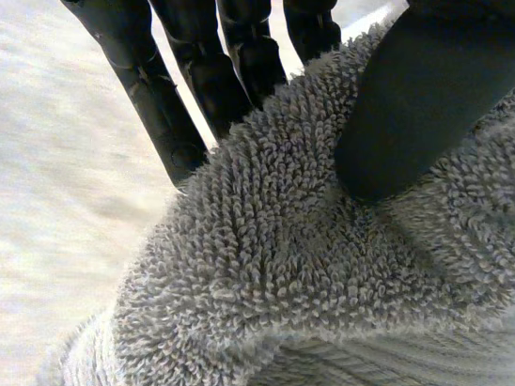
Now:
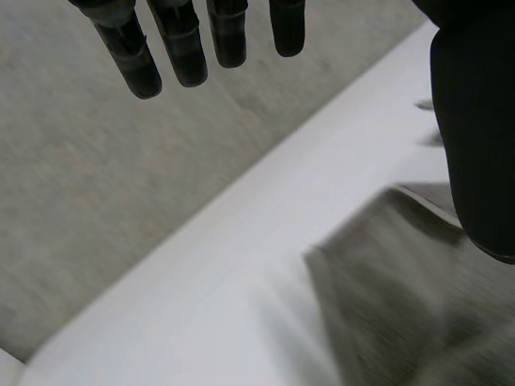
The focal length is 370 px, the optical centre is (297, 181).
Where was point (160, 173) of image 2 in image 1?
out of view
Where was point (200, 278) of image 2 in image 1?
out of view
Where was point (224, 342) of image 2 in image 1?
out of view
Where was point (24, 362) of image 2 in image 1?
out of view
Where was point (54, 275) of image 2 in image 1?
out of view
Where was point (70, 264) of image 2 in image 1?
out of view
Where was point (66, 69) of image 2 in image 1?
out of view
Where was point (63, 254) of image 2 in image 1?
out of view
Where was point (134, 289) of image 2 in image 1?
out of view
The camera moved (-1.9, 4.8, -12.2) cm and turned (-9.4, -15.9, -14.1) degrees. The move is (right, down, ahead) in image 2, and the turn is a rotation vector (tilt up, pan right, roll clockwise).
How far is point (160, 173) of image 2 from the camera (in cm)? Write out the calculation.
In image 1: out of view, so can't triangulate
Depth ~ 67.8 cm
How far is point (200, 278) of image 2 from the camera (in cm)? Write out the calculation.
In image 1: out of view, so can't triangulate
Depth ~ 47.5 cm
